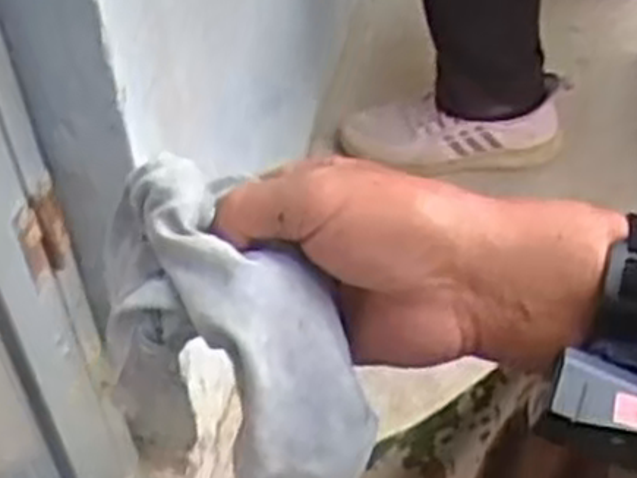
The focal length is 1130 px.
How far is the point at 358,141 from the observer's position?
131.3 centimetres

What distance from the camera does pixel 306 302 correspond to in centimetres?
47.3

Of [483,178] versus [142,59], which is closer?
[142,59]

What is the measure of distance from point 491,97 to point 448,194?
2.753 ft

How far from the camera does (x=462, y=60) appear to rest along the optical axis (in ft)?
4.020

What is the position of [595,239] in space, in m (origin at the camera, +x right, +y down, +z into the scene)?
(0.110, 0.000, 0.457)

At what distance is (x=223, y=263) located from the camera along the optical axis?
0.463m

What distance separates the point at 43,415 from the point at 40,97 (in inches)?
9.44

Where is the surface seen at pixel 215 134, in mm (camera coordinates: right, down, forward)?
(-100, -102, 1093)

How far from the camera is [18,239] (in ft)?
2.352

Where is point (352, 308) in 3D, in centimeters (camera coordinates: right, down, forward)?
(1.4, 2.9, 48.0)

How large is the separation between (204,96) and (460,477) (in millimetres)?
519

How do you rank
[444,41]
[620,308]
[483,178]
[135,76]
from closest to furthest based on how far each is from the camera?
[620,308] < [135,76] < [444,41] < [483,178]

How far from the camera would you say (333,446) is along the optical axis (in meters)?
0.478

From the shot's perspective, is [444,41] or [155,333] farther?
[444,41]

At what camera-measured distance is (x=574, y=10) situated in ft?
4.602

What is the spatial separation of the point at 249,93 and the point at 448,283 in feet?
2.188

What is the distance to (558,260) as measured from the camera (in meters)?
0.454

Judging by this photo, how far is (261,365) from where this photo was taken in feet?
1.499

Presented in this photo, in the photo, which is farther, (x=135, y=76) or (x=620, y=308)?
(x=135, y=76)

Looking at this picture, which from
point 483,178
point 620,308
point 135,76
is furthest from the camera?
point 483,178

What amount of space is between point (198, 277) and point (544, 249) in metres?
0.139

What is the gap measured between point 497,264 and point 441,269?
2.2cm
